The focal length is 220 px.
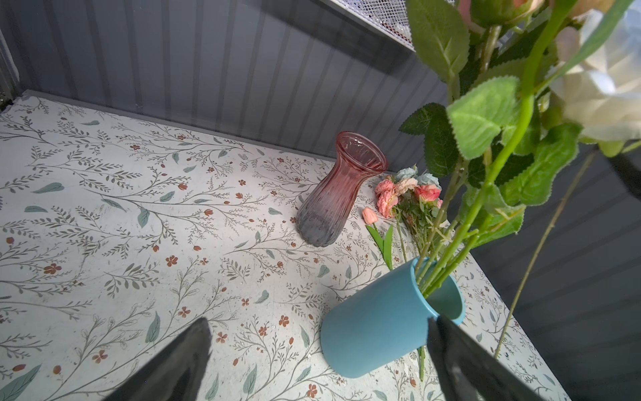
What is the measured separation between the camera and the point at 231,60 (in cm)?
50.8

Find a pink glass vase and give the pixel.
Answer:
[333, 194]

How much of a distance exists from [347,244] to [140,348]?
1.274 ft

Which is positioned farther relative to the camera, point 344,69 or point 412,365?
point 344,69

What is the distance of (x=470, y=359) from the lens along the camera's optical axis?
0.069 m

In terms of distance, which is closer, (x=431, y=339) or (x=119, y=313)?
(x=431, y=339)

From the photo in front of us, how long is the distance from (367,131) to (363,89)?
0.136 metres

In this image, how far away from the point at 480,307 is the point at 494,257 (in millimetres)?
217

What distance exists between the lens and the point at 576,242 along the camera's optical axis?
0.567 metres

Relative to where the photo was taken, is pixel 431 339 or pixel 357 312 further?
pixel 357 312

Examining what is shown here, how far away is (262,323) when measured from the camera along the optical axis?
0.349 meters

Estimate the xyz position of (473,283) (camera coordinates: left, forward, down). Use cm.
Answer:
(-43.1, 63.5, 21.8)

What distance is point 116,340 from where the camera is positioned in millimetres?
271

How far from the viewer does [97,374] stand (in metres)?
0.248

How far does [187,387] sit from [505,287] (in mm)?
879

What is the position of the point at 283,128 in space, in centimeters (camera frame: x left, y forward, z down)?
(11.0, 66.2, -19.9)

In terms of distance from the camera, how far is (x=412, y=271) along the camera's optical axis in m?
0.241

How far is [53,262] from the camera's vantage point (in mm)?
293
